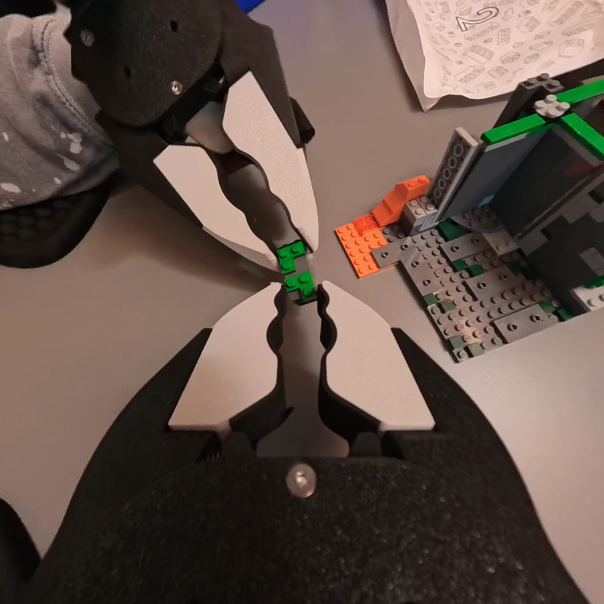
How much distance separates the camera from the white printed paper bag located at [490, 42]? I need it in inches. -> 10.3 in
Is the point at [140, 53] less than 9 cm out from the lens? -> Nope
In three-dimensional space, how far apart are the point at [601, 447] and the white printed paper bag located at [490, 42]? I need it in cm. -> 37.0 cm
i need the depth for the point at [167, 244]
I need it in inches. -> 8.9 in
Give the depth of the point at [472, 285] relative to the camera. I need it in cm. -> 17.6 cm
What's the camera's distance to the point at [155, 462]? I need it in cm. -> 5.6 cm
